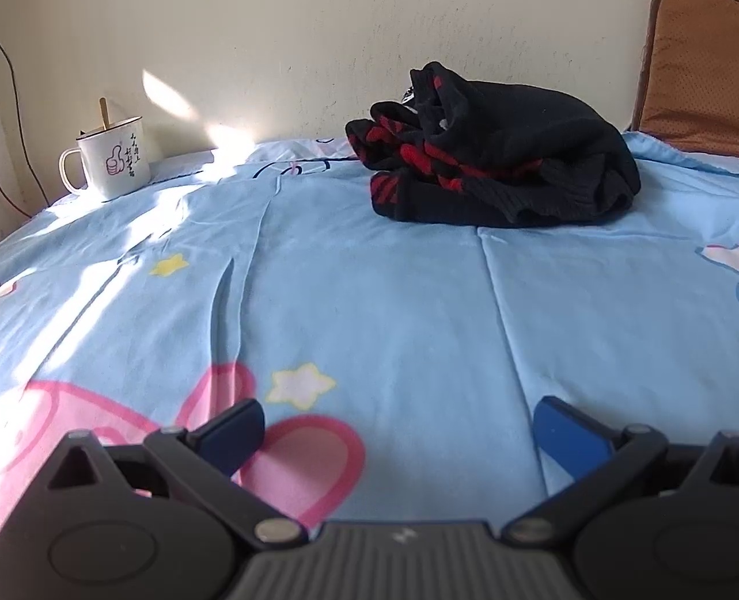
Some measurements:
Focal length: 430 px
closer one? the light blue sheet at (394, 299) / the white enamel mug at (111, 160)
Answer in a sentence. It's the light blue sheet.
What's the z-distance of the point at (287, 125) from the camera? Tell me briefly. 47.5 cm from the camera.
Find the distance between the brown cushion at (734, 79) and the camera. Tell me briefly. Maybe 33.5 cm.
What distance separates the point at (344, 345) from the camera? Answer in a sentence. Its depth is about 18.8 cm.
Let me know the depth of the point at (681, 371). Tell me briefly. About 14.9 cm from the camera.
Measure how far the white enamel mug at (111, 160) and the brown cushion at (734, 79) are from each other. Tell me briefly. Roughly 75.8 cm in a straight line.
Is the point at (156, 289) at a shallower depth than the point at (659, 287)? True or false? false
Estimate depth: the point at (146, 110). Tell me briefly. About 46.7 cm from the camera.
